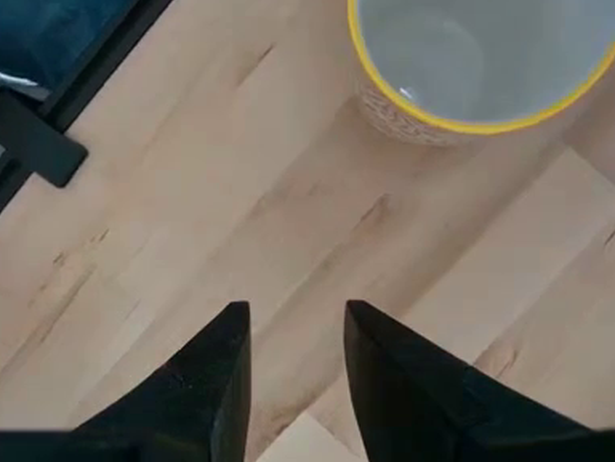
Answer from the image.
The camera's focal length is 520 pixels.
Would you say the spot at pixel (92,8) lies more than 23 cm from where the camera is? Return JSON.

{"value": true}

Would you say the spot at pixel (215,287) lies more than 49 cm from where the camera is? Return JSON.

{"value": false}

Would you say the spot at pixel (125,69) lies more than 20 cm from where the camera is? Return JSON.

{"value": true}

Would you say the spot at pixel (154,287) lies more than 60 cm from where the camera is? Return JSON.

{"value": false}

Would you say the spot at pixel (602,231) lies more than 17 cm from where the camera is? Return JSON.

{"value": true}

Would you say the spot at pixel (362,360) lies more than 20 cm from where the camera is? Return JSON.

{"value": false}

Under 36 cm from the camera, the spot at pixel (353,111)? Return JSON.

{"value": true}

